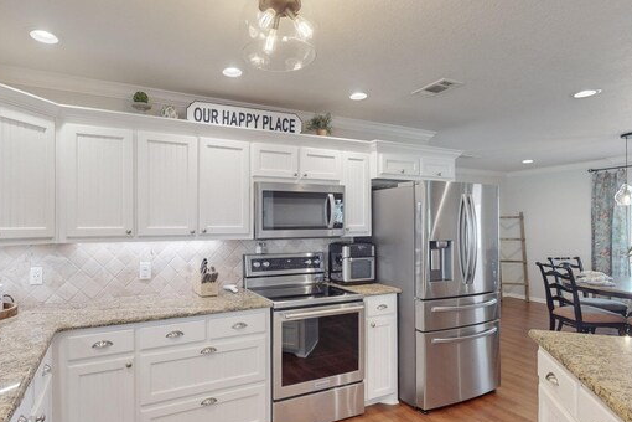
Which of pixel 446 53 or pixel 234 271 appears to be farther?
pixel 234 271

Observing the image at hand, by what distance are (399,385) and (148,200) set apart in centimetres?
249

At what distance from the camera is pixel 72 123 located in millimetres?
2213

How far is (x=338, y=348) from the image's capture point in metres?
2.70

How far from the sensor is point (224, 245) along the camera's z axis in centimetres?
293

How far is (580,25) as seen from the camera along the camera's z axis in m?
2.06

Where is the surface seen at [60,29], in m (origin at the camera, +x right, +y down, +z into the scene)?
(-1.37, -0.97, 1.86)

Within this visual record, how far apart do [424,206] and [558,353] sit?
1.60 meters

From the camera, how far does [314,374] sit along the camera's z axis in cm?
259

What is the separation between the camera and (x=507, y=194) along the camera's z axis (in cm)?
769

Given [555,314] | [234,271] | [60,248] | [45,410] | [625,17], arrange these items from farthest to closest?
[555,314], [234,271], [60,248], [625,17], [45,410]

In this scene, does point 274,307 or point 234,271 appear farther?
point 234,271

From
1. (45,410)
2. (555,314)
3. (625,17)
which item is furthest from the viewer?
(555,314)

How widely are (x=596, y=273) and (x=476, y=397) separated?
251 centimetres

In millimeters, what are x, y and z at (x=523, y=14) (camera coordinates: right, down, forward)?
(1012, -964, 1936)

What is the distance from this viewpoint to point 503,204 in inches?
301

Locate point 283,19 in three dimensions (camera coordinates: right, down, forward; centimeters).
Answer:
(-15, -85, 164)

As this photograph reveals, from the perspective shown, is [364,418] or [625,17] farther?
[364,418]

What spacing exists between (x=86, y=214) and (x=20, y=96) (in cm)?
75

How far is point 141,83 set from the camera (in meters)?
2.60

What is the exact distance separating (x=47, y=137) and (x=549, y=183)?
25.0 ft

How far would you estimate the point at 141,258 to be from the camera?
2.61 metres

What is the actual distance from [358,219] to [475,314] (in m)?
1.25
